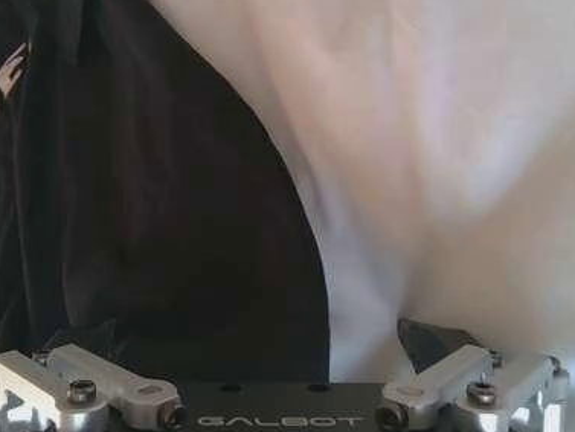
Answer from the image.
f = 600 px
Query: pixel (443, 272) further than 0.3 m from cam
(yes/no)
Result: no
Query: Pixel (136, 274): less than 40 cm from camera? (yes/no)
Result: yes
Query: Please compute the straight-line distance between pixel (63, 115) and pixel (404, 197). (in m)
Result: approx. 0.265 m
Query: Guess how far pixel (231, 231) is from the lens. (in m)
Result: approx. 0.238 m
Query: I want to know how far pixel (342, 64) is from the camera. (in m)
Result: approx. 0.220 m
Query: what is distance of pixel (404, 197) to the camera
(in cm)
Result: approx. 19.2 cm
